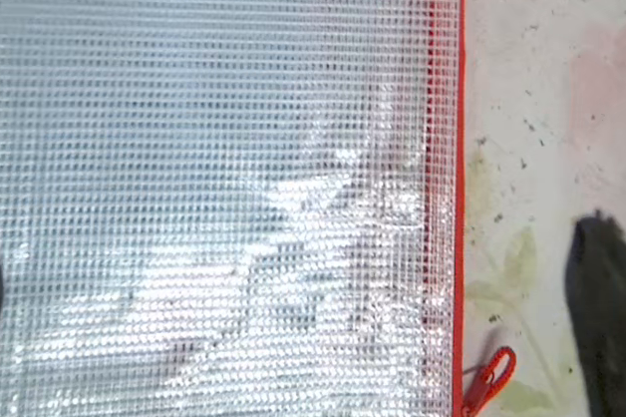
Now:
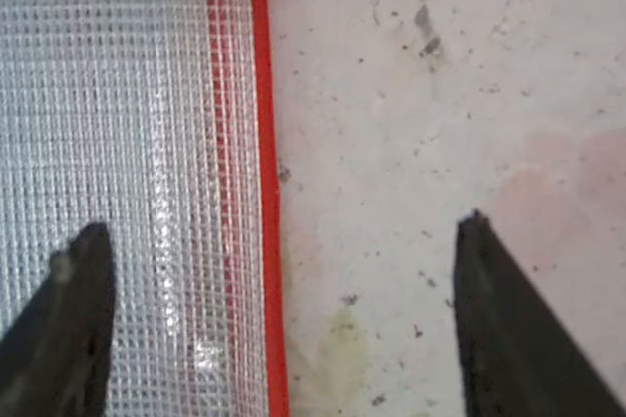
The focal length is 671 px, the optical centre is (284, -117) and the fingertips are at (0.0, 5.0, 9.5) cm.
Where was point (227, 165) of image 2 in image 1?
[424, 34]
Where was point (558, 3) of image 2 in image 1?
out of view
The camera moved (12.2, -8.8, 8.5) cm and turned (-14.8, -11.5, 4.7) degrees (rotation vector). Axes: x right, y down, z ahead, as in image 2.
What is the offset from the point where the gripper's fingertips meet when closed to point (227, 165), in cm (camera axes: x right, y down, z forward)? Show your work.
Same point in image 1: (424, 34)
Lens distortion: small
Corrected for the turn = (424, 34) rotated by (14.8, 11.5, -4.7) degrees = (574, -156)
Disparity in x = 574 - 227 = 347 px
Pixels from centre = 574 - 284 = 290 px
Depth = (focal length * move right - pixels from centre * move ahead) / disparity = (671 * 12.2 - 290 * 8.5) / 347 = (8186.2 - 2465) / 347 = 5721.2 / 347 = 16.5 cm
Right of the camera: about -1.4 cm
Down from the camera: about 6.5 cm
Offset = (right, down, depth) - fingertips = (-1.4, 6.5, 16.5) - (0.0, 5.0, 9.5) = (-1.4, 1.5, 7.0) cm
Would the fingertips close on that exact spot? no
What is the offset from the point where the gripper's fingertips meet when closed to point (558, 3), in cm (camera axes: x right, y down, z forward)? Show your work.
Same point in image 1: out of view, so can't triangulate
Depth by eye: about 16.5 cm
Right of the camera: about 6.7 cm
Down from the camera: about 2.8 cm
Offset = (right, down, depth) - fingertips = (6.7, 2.8, 16.5) - (0.0, 5.0, 9.5) = (6.7, -2.2, 7.0) cm
Would the fingertips close on that exact spot? no
